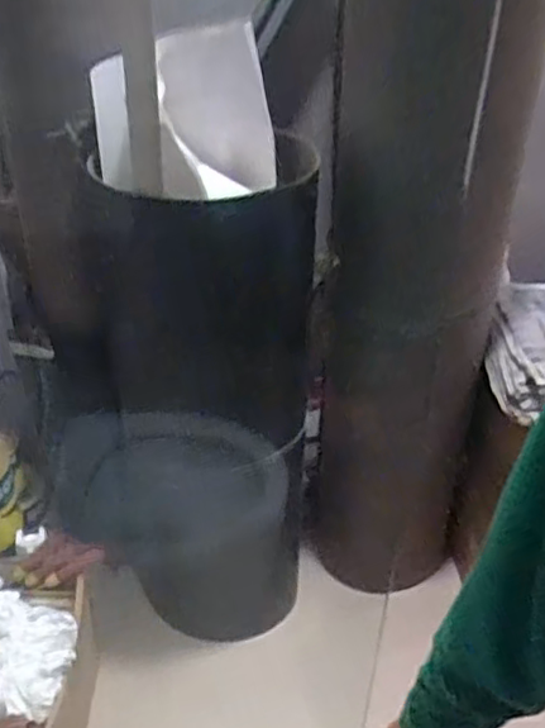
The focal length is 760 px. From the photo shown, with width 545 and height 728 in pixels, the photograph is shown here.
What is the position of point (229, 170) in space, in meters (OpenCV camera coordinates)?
(-0.070, -0.299, 1.228)

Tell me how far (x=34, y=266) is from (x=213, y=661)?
87.5cm

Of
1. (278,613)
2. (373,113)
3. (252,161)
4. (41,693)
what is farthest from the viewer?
(278,613)

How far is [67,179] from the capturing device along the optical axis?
1.262m

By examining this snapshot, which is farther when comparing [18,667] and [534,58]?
[534,58]

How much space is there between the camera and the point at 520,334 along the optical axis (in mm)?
1399

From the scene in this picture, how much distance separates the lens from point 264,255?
1.213m

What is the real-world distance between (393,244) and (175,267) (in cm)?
43.9

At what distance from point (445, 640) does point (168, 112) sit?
0.796 m

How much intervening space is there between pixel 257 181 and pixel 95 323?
363 millimetres

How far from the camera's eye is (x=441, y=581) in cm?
164.4

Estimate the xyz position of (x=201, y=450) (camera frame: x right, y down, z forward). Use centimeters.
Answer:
(-13.2, 16.1, 139.1)

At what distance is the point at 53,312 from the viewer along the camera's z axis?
128.2 centimetres

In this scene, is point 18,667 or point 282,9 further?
point 282,9

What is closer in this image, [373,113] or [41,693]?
[41,693]

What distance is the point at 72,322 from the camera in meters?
1.313

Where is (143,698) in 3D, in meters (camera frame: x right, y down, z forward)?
(-0.253, 0.656, 1.415)

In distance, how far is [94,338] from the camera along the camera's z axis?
1.358m

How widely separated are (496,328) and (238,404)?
490 mm

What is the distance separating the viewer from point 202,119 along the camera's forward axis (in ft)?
3.671

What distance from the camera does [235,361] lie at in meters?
1.398

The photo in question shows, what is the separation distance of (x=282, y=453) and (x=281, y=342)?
0.685ft

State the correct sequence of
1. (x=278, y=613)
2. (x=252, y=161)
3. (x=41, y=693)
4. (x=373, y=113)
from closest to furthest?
(x=41, y=693), (x=252, y=161), (x=373, y=113), (x=278, y=613)
